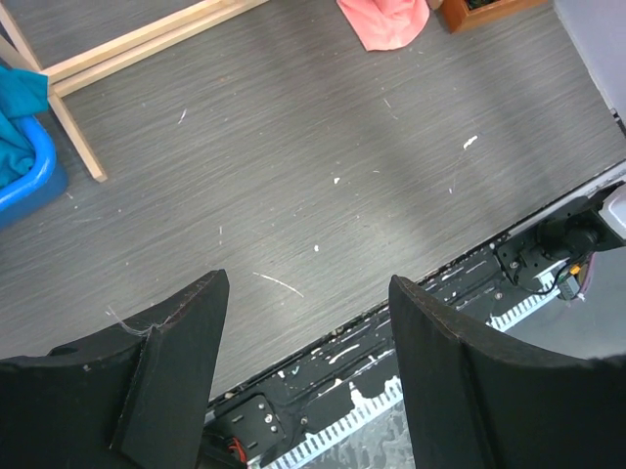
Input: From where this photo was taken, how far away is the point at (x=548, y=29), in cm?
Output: ~67.2 centimetres
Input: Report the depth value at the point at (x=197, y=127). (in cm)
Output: ~55.2 centimetres
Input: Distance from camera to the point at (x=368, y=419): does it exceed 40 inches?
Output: no
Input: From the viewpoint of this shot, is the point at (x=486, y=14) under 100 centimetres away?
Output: yes
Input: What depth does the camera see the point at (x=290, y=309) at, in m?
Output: ~0.544 metres
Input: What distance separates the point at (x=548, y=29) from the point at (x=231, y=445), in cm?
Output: ~84.4 centimetres
